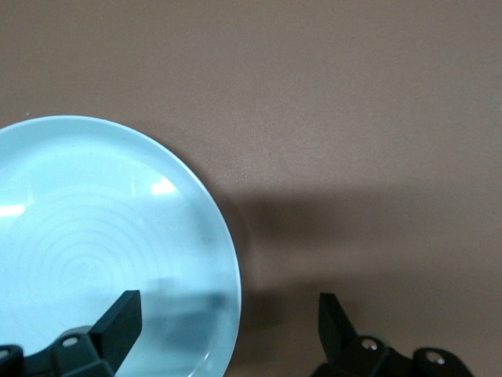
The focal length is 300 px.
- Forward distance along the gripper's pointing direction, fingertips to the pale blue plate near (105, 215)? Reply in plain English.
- In the pointing direction, the distance still to close between the jaws and the pale blue plate near (105, 215) is 1.5 cm.
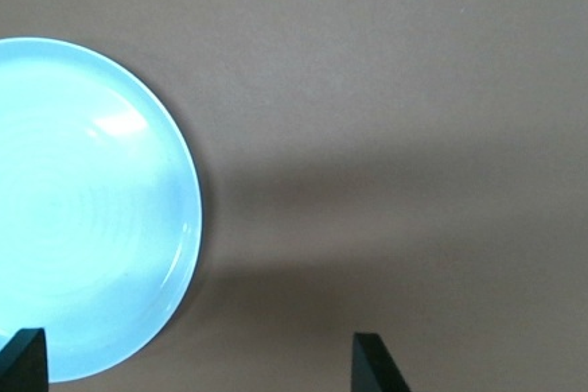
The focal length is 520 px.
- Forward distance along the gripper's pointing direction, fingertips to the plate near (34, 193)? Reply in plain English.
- In the pointing direction, the distance still to close between the jaws and the plate near (34, 193) is 13.1 cm.
